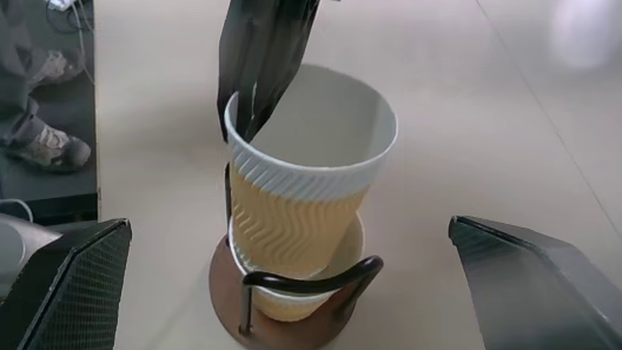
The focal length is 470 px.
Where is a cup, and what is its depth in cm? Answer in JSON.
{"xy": [302, 178], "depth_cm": 17.1}
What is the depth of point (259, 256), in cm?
22.9
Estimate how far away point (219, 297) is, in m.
0.322
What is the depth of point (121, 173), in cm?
37.2
